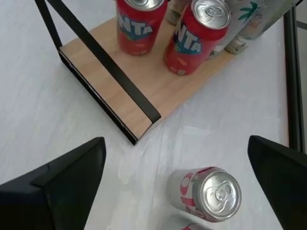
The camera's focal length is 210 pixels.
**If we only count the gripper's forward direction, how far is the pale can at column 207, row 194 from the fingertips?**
That'd be 10.1 cm.

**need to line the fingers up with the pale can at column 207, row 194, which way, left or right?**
Right.

